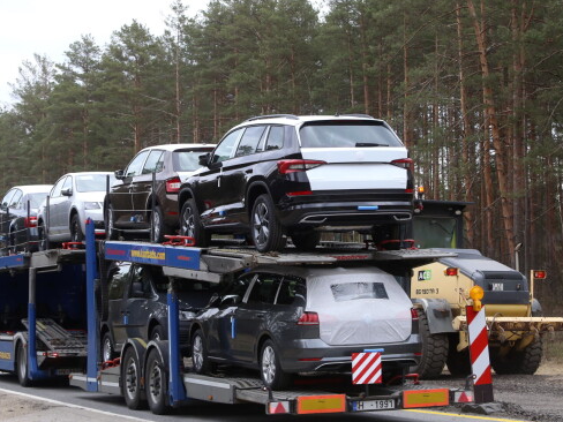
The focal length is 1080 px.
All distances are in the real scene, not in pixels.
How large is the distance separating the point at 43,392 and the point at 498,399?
861 centimetres

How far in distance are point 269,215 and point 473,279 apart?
22.8 ft

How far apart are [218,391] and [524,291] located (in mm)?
8337

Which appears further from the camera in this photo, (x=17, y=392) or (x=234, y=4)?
(x=234, y=4)

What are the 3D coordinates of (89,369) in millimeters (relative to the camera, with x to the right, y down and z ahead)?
(-3100, 2559, 17452)

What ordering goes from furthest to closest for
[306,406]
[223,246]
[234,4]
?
[234,4] → [223,246] → [306,406]

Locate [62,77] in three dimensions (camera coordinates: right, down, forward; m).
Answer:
(-13.72, -8.36, 67.47)

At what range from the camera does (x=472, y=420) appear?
1323cm

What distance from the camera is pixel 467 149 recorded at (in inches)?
1525

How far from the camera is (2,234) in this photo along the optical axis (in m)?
22.4

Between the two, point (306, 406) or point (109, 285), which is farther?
point (109, 285)

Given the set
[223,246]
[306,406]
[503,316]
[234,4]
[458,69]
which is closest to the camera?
[306,406]

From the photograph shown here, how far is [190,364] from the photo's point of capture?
14.4 m

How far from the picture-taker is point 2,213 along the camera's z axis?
2309cm

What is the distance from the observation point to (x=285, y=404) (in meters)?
11.8

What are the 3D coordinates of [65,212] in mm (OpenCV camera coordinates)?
(-4059, 32, 20231)

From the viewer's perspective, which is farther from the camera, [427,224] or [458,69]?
[458,69]

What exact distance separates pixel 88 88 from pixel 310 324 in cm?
5327

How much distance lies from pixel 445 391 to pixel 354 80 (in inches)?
1348

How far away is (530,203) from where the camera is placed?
164 feet

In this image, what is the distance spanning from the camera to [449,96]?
36.7 metres

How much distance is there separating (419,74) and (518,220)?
9822 millimetres

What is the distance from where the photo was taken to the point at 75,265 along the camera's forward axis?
20.2m
